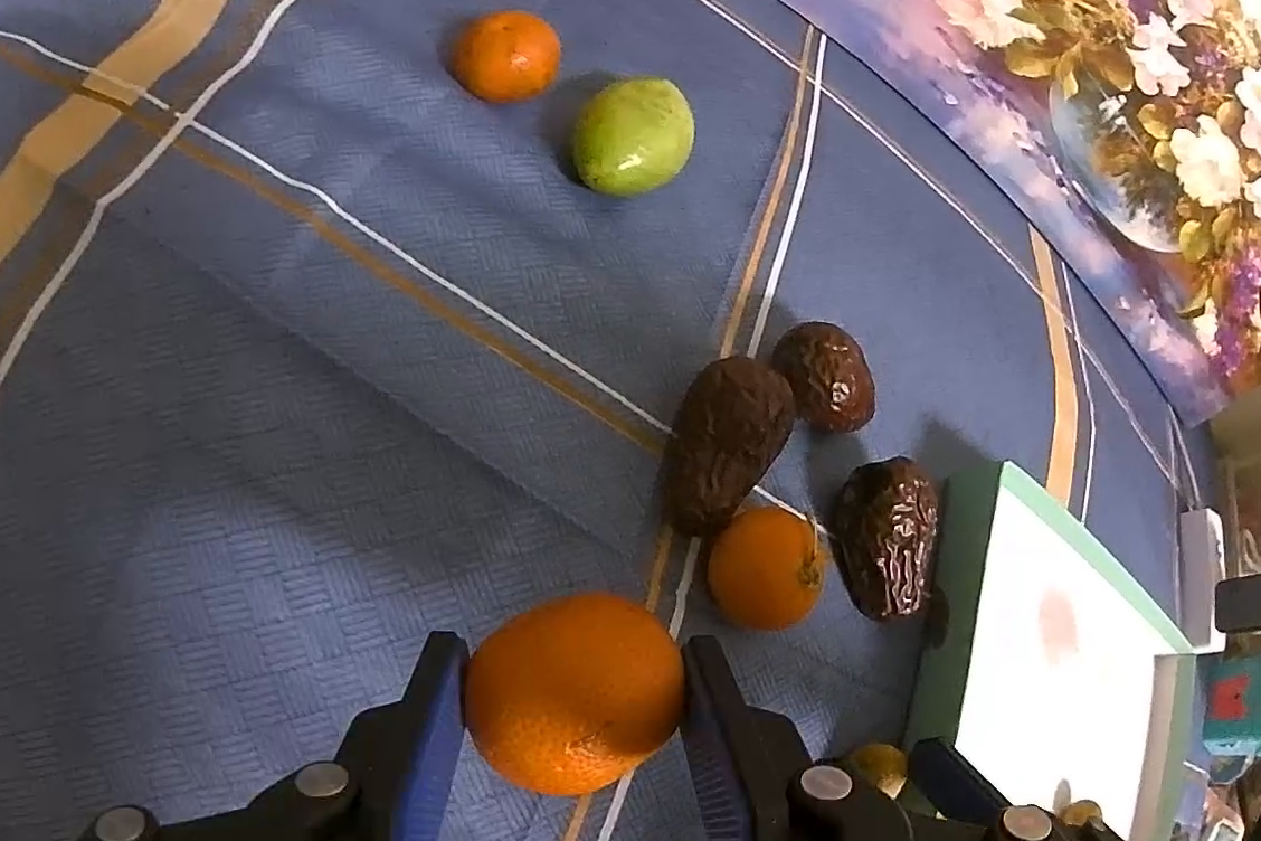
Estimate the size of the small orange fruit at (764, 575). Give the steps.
True size: about 3.4 cm
Opposite edges: (756, 629), (776, 506)
Size in pixels = sqrt((776 - 756)^2 + (629 - 506)^2) = 125 px
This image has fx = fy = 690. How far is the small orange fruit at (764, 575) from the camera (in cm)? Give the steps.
Depth = focal length * true size / size in pixels = 690 * 3.4 / 125 = 18.8 cm
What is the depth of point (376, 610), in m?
0.160
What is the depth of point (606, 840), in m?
0.166
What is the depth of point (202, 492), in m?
0.149
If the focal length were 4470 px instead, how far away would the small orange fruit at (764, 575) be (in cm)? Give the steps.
Depth = focal length * true size / size in pixels = 4470 * 3.4 / 125 = 121.6 cm
